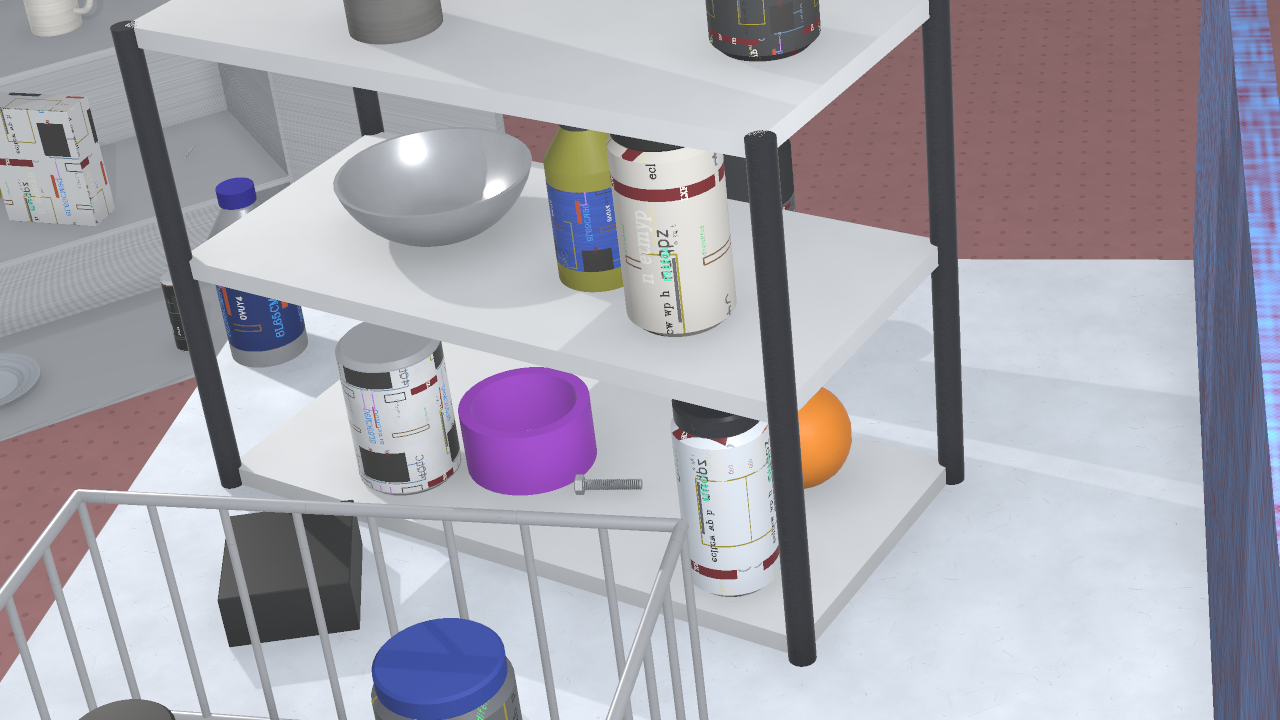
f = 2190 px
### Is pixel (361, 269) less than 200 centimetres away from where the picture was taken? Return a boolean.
true

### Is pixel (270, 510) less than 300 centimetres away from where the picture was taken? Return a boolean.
true

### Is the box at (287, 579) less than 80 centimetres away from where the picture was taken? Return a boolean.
false

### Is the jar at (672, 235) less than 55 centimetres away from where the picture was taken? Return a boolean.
false

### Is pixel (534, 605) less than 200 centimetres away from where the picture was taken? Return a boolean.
true

